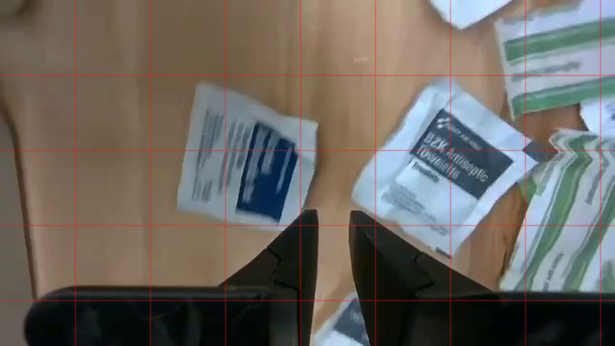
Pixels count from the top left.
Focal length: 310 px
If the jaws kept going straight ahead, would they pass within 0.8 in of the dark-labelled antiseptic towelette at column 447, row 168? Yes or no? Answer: No.
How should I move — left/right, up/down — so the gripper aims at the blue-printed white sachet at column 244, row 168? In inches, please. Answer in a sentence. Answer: Adjust 1.4 in left and 0.7 in up.
